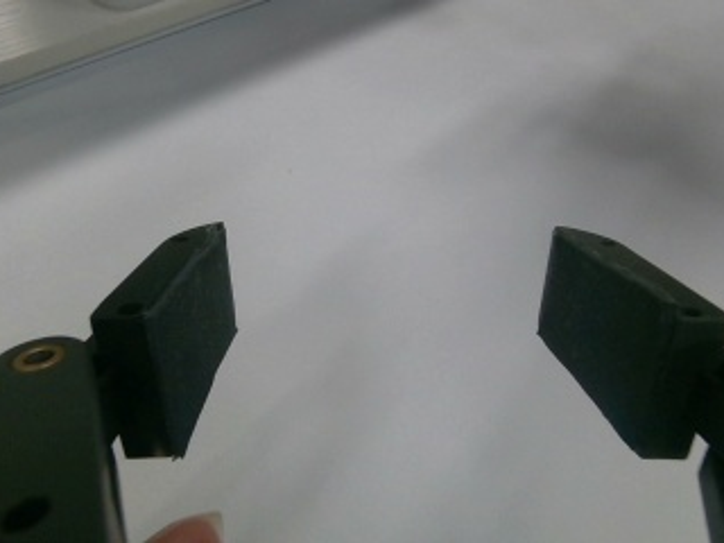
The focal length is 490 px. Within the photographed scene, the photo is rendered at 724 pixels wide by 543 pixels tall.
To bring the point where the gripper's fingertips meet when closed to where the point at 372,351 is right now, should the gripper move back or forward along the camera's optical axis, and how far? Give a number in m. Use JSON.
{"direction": "forward", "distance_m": 0.064}

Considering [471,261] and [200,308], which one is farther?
[471,261]

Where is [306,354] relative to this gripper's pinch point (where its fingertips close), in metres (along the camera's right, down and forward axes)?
(-0.028, 0.022, 0.057)

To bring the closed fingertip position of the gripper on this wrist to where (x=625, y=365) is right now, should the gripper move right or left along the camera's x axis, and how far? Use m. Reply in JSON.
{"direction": "right", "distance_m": 0.037}

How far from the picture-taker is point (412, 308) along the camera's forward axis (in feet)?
0.620

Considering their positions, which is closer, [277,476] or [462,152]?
[277,476]

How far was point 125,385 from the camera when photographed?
70 millimetres

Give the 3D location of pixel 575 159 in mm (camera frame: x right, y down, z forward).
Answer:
(110, -58, 254)

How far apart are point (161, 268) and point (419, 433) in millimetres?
113

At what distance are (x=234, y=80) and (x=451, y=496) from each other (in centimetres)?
20.1

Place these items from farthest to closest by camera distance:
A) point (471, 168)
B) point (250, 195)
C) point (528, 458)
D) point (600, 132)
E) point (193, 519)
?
point (600, 132)
point (471, 168)
point (250, 195)
point (528, 458)
point (193, 519)

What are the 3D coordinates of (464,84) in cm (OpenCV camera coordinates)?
(5.6, -10.1, 26.5)

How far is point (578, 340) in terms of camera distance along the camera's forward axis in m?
0.097

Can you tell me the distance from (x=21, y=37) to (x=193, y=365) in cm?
19.8

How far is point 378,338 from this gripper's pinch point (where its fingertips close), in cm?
6.9

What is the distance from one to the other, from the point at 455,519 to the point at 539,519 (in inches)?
1.15

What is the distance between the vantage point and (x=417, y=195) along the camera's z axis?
0.219m

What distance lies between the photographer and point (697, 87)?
0.313 meters

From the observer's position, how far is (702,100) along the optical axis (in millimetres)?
306

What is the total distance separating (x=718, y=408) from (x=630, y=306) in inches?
0.77

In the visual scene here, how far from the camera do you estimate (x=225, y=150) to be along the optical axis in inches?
8.21

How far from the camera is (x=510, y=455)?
0.168 metres

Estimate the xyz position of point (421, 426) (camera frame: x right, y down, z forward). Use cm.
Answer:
(2.0, 5.2, 16.6)

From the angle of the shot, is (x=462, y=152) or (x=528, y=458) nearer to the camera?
(x=528, y=458)

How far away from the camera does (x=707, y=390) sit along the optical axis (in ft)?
0.243

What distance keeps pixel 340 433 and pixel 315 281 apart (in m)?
0.057

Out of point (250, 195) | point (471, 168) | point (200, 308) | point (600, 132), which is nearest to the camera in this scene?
point (200, 308)
